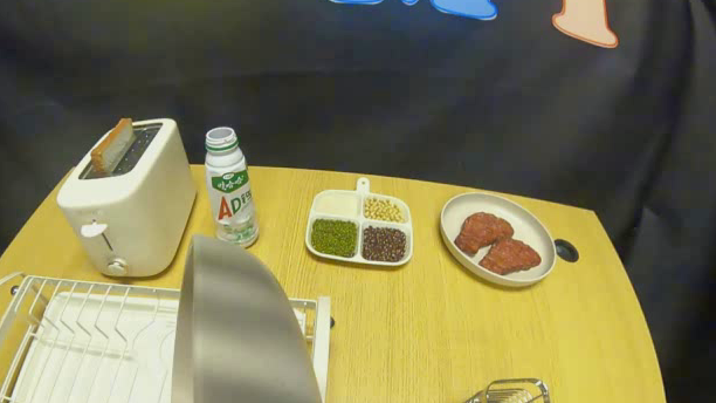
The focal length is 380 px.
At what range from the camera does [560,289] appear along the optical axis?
548mm

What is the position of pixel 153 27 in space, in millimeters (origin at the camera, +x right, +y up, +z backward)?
(-346, 406, -582)

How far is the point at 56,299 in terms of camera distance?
387mm

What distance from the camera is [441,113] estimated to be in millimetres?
790

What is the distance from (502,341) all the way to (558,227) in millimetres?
343

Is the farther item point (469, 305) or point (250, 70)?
point (250, 70)

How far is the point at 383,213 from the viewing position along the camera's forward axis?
61.7 cm

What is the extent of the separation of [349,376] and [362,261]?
0.186 metres

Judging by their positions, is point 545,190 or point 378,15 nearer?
point 378,15

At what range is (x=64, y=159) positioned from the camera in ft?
2.313

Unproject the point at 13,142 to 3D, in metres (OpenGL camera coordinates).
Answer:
(-0.775, 0.230, -0.629)

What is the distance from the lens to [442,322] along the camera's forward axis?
18.53 inches

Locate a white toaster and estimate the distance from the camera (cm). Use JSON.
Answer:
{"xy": [129, 199], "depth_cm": 38.1}

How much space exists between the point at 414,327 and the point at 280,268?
204 mm

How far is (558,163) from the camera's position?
839mm

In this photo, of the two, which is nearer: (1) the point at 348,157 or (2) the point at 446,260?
(2) the point at 446,260

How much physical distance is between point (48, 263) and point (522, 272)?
753mm

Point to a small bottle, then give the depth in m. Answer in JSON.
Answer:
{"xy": [231, 189], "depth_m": 0.458}

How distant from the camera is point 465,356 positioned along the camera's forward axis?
1.411ft

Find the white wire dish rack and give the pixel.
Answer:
[56,380]
